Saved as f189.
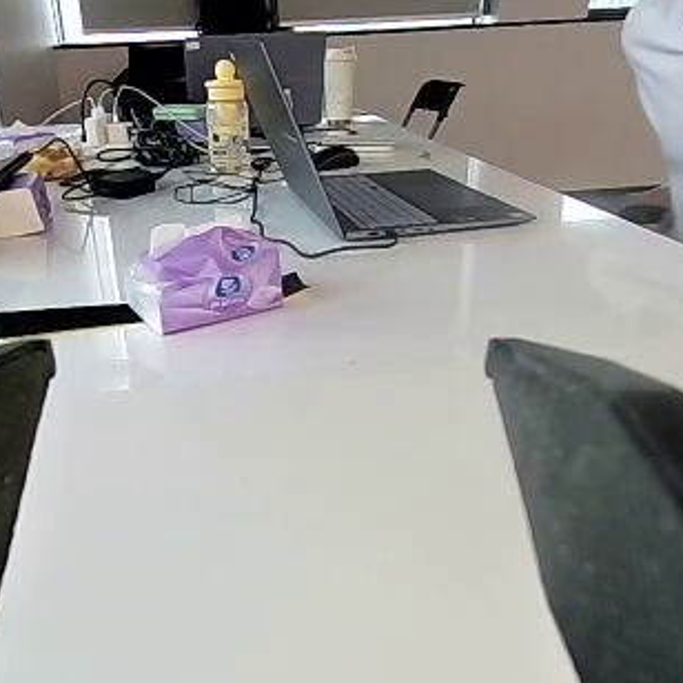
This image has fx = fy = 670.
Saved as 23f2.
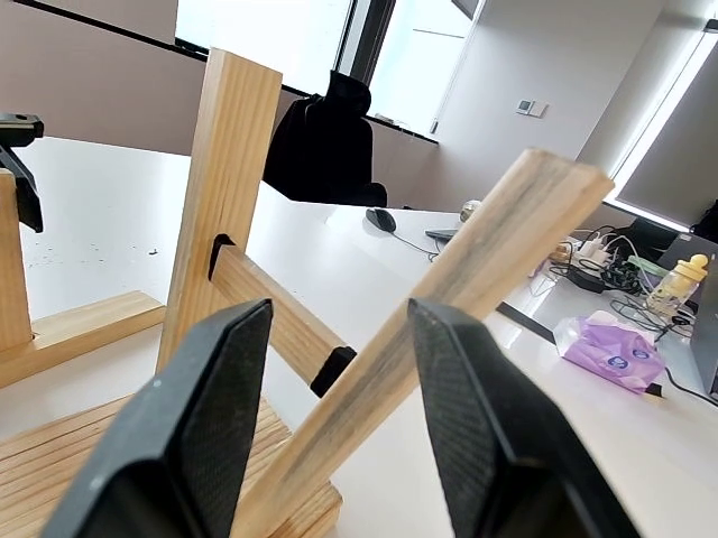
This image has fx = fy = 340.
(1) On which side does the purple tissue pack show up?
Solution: Right
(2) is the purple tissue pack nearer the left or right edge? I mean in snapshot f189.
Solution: Left
